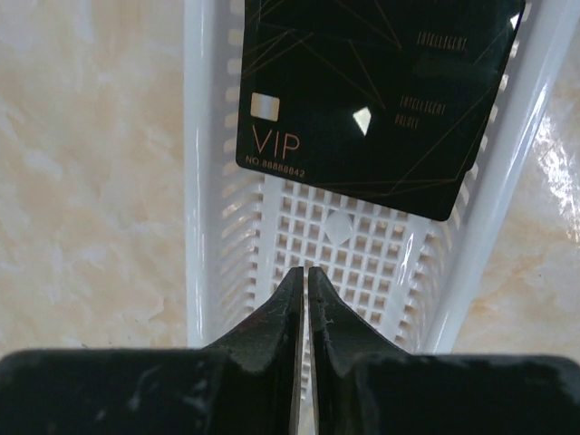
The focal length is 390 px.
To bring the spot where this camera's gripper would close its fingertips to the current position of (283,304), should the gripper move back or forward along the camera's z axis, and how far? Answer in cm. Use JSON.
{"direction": "back", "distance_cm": 4.6}

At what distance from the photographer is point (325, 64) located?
133 mm

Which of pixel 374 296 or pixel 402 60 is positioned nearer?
pixel 402 60

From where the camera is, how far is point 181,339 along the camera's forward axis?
24.8 cm

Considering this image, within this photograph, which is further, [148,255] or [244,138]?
[148,255]

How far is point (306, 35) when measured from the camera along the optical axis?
131 mm

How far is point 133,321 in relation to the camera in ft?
0.84

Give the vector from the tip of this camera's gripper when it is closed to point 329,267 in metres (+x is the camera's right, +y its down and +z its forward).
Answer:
(0.013, 0.002, 0.036)

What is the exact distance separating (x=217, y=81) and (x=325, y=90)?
0.122ft

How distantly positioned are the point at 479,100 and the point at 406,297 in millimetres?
95

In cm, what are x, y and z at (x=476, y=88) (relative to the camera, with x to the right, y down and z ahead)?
(5.9, -4.1, 12.0)

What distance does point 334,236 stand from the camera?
0.18m

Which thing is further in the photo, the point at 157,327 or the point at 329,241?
the point at 157,327

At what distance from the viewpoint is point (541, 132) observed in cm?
13.8

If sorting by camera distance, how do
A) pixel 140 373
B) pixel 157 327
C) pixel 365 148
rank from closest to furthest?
1. pixel 140 373
2. pixel 365 148
3. pixel 157 327

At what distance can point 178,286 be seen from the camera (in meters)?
0.23

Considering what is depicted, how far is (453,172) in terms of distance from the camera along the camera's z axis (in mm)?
133

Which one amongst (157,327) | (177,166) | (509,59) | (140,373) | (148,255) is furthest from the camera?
(157,327)

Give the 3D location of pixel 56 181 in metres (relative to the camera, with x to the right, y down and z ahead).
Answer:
(-0.130, -0.020, 0.228)

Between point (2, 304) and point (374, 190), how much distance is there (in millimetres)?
292

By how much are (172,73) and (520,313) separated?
189 mm

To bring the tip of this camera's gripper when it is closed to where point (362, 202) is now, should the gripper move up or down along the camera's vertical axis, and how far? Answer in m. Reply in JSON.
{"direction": "up", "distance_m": 0.028}

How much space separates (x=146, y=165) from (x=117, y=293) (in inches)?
3.67

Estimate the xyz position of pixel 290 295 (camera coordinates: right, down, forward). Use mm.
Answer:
(0, 22, 109)

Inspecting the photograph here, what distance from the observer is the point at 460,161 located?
0.13 metres

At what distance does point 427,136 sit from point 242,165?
0.07 meters

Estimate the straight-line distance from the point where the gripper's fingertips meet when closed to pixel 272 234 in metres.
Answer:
0.04
